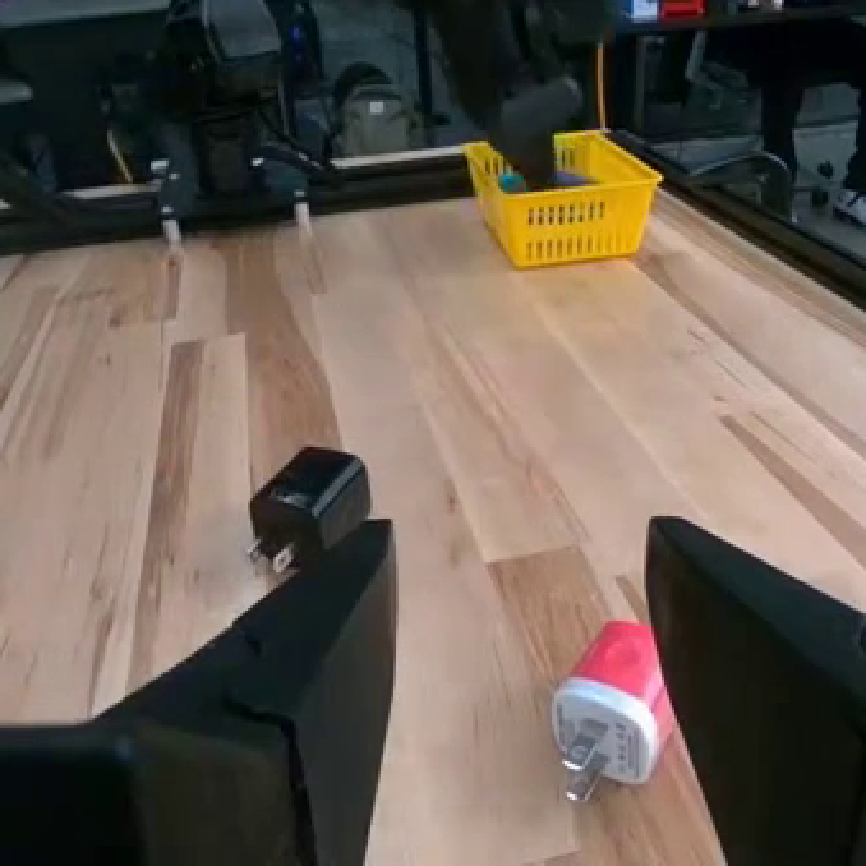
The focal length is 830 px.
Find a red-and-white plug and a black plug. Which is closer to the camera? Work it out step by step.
Red-and-white plug: pixel (609, 711), depth ≈ 22.1 cm
Black plug: pixel (307, 507), depth ≈ 30.9 cm
Comparison: 22.1 < 30.9
Closer: red-and-white plug
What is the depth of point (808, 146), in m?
3.627
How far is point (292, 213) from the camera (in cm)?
75.0
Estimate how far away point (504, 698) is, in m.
0.267
